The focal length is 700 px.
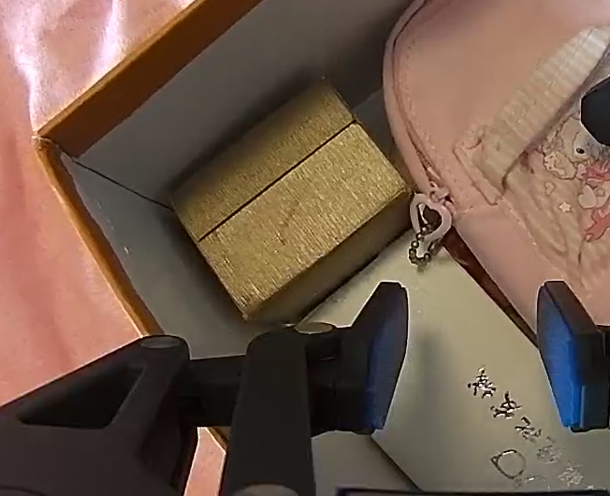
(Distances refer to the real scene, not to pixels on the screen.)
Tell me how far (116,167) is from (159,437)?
0.10 metres

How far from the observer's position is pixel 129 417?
0.268 feet

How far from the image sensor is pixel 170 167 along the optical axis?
19.2cm

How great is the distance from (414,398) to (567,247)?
67mm

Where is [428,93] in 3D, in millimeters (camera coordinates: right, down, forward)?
(34, -43, 189)

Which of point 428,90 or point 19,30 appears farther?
point 19,30

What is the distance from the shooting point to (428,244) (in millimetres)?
196

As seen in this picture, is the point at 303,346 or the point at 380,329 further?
the point at 380,329

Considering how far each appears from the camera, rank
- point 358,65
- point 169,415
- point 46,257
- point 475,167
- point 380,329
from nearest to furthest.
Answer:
1. point 169,415
2. point 380,329
3. point 475,167
4. point 358,65
5. point 46,257

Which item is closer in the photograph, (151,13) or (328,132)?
(328,132)

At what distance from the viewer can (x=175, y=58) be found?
0.15 metres

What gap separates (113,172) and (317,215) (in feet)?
0.18

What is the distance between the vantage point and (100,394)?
8.9 cm

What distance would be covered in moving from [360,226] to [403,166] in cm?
3.1

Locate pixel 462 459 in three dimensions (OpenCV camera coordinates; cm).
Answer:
(4.4, 6.4, 19.9)

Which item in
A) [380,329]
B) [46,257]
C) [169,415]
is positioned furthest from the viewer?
[46,257]

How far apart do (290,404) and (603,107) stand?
113 millimetres

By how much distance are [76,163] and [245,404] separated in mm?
94

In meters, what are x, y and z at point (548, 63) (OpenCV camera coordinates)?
(0.065, -0.050, 0.176)

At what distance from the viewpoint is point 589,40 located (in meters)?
0.17

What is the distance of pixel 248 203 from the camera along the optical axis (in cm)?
19.2

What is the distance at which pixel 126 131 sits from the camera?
0.543ft

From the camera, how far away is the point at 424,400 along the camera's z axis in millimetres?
204
